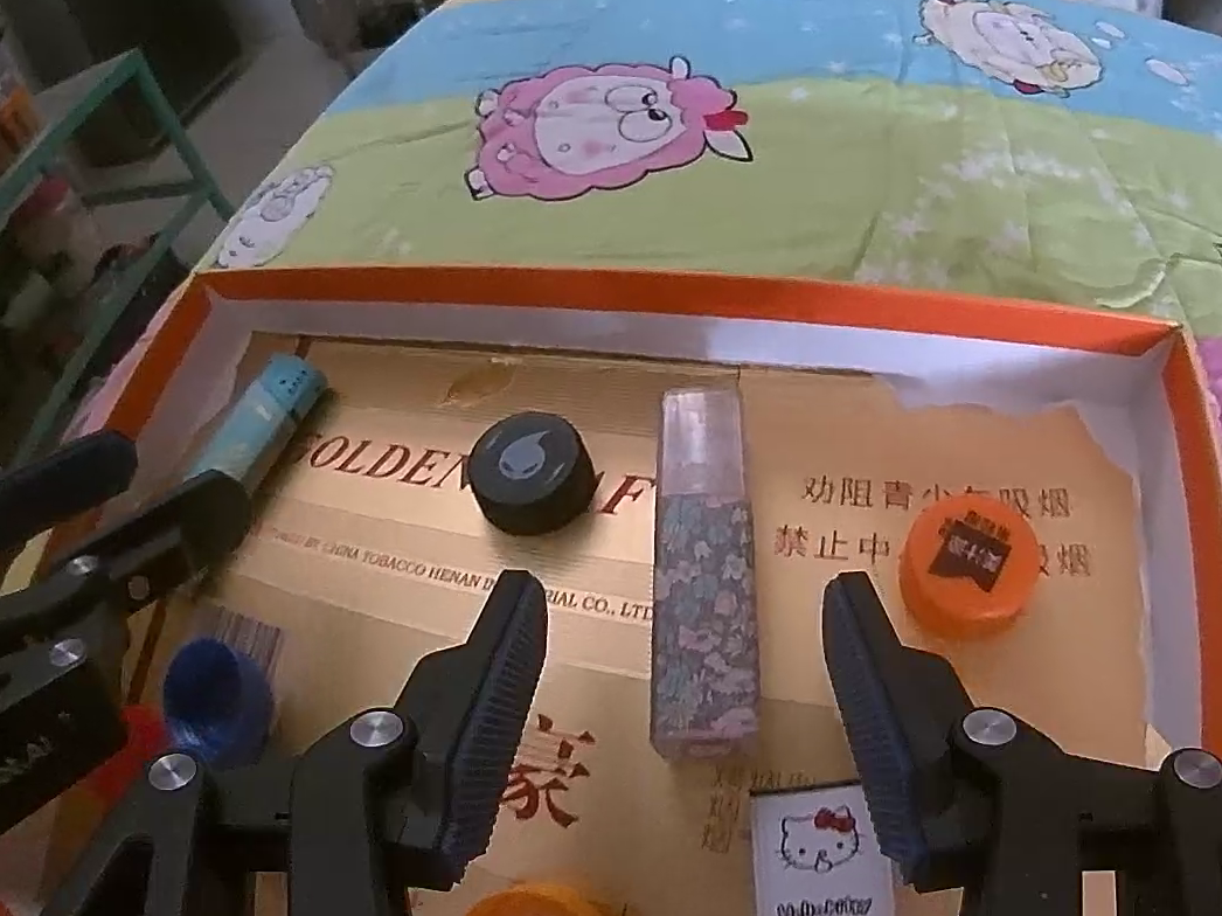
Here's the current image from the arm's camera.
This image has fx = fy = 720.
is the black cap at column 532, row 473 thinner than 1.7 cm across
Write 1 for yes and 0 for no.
0
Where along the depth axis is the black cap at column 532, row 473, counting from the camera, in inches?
The camera is 6 in from the black cap at column 532, row 473.
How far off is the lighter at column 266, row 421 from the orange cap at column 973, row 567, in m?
The distance is about 0.19 m.
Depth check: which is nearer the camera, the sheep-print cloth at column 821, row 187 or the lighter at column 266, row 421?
The lighter is closer.
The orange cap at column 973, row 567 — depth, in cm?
The camera is 14 cm from the orange cap at column 973, row 567.
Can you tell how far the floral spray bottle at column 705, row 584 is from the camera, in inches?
Estimated at 5 in.
